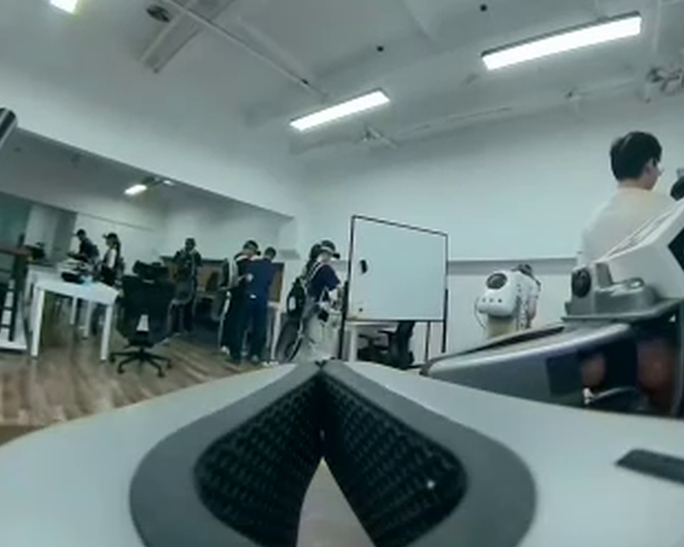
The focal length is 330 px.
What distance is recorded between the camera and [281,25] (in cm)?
258.7

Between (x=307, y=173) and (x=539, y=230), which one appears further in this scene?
(x=307, y=173)

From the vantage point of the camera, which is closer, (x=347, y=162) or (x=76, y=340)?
(x=76, y=340)

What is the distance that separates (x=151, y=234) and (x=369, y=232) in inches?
165.37

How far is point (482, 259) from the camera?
3577mm

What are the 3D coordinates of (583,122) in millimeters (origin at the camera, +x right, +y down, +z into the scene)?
(2597, -1459, 2889)

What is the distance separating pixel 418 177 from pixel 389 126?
73.8cm

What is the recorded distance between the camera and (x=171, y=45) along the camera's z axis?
8.926 feet

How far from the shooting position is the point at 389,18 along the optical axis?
2.444m

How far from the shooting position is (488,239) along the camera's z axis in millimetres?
3546

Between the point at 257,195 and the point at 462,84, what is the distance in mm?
3013

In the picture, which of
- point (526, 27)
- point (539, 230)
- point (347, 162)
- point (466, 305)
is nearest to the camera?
point (526, 27)

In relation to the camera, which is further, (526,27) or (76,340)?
(76,340)

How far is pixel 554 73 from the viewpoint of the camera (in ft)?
8.594

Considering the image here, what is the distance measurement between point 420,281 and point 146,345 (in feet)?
8.752

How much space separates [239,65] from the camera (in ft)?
10.370

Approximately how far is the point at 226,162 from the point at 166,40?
171.2 cm

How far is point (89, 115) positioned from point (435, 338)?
4.525m

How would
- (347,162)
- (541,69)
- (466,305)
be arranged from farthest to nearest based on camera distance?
1. (347,162)
2. (466,305)
3. (541,69)

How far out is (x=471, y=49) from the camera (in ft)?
8.191

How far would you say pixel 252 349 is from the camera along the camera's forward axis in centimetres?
403.2

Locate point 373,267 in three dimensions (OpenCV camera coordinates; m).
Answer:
(0.279, -0.044, 2.922)

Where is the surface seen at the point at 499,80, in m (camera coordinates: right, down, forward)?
(1.688, -1.916, 2.918)
